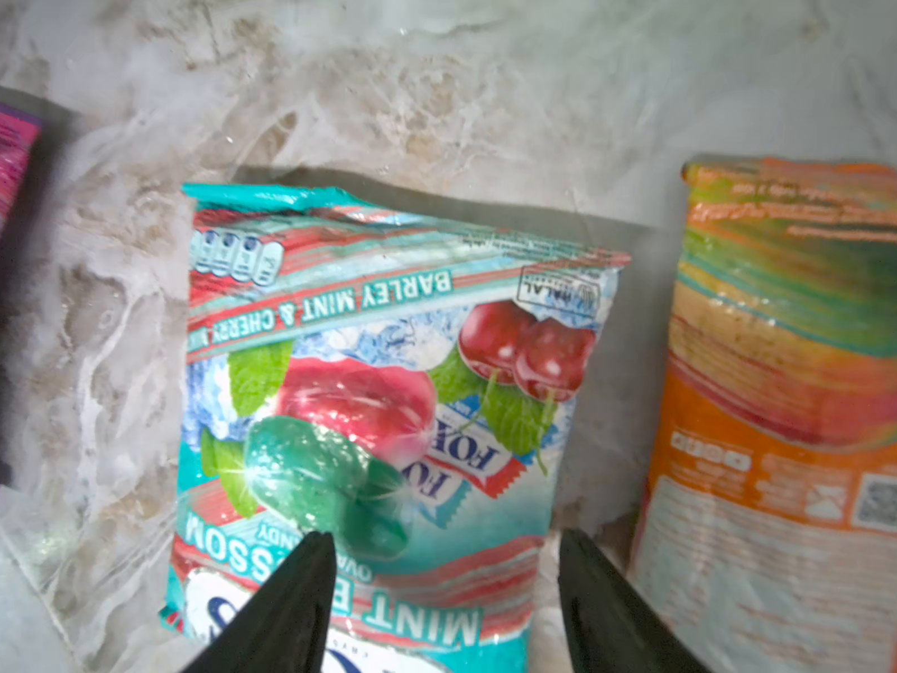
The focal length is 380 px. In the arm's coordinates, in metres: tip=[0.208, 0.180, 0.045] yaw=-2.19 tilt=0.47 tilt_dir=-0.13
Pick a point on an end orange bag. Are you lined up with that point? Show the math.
End orange bag: at (815, 538)
Where the gripper would land: (449, 548)
Offset right in the image: about 0.083 m
Offset up in the image: about 0.009 m
Image right, in the arm's axes = (cos(yaw), sin(yaw)) = (cos(-2.19), sin(-2.19)) = (-0.580, -0.814)
Image up, in the arm's axes = (-sin(yaw), cos(yaw)) = (0.814, -0.580)
Move = offset right * image right + offset up * image up = 0.083 * (-0.580, -0.814) + 0.009 * (0.814, -0.580) = (-0.041, -0.073) m
New position = tip + move = (0.208, 0.180) + (-0.041, -0.073) = (0.167, 0.107) m
Distance to move = sqrt((-0.041)^2 + (-0.073)^2) = 0.084 m
Lined up (within 0.02 m)? 0.084 >= 0.02, so no
